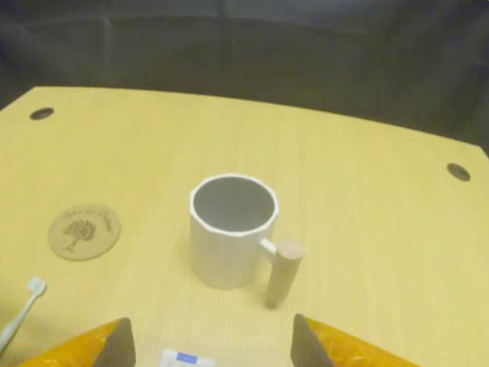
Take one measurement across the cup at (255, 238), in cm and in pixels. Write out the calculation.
Real size ≈ 8.6 cm
Edge pixels: (191, 219), (303, 253)
Size in pixels = sqrt((303 - 191)^2 + (253 - 219)^2) = 117 px
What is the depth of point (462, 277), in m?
0.305
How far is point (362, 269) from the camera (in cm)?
32.6
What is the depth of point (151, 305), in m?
0.293
